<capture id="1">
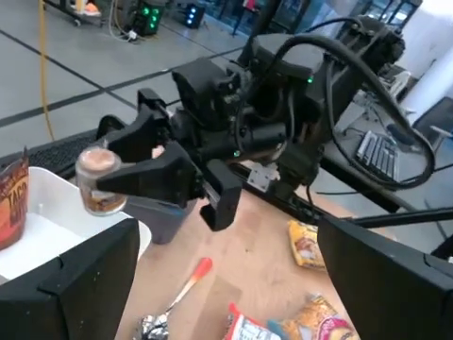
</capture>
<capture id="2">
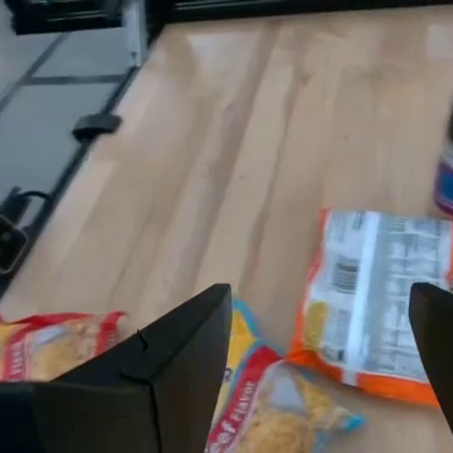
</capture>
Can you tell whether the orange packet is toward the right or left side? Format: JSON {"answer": "right"}
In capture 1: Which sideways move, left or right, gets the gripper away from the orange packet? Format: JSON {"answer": "right"}
